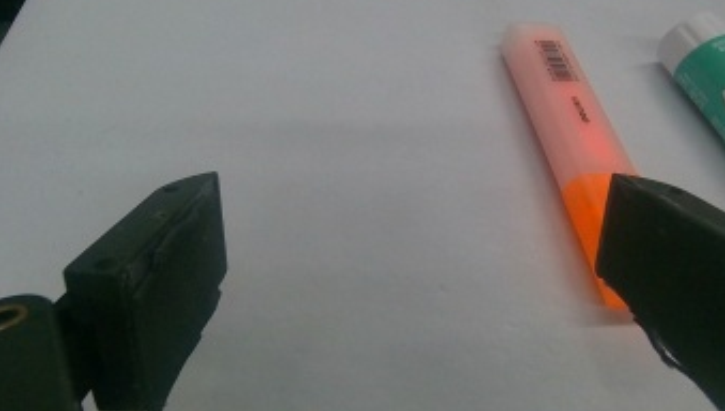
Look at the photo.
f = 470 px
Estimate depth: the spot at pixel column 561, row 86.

166 mm

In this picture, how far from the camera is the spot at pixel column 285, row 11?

201 mm

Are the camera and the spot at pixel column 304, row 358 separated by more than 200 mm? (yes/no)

no

